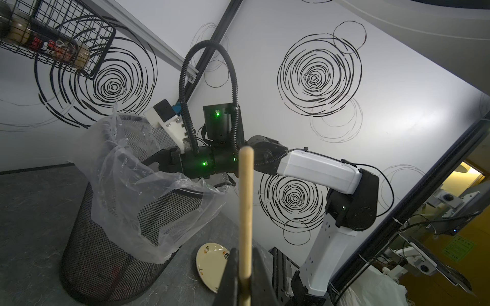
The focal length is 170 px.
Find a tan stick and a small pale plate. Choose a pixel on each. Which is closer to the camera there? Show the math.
Tan stick: pixel (245, 156), depth ~ 5.9 cm
Small pale plate: pixel (211, 257), depth ~ 52.3 cm
Comparison: 5.9 < 52.3
Closer: tan stick
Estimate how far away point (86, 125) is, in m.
0.514
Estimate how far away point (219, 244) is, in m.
0.602
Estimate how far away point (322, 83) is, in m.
0.704
